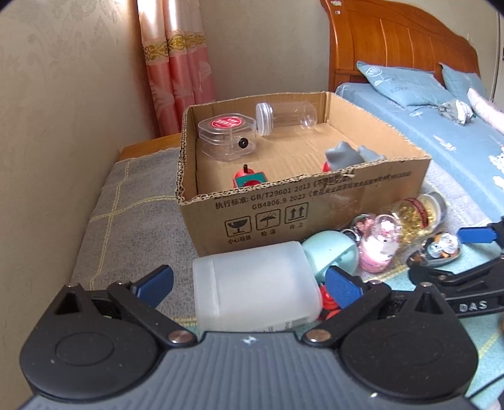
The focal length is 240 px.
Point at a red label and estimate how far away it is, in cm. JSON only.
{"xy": [226, 122], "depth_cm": 31.5}
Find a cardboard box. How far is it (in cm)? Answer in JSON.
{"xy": [302, 202], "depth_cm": 18.4}
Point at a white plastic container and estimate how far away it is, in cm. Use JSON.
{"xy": [255, 284], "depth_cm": 15.4}
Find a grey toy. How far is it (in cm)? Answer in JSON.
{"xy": [341, 155], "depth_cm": 21.9}
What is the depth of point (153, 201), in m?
0.278
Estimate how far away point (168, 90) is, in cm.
59.4
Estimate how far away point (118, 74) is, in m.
0.410
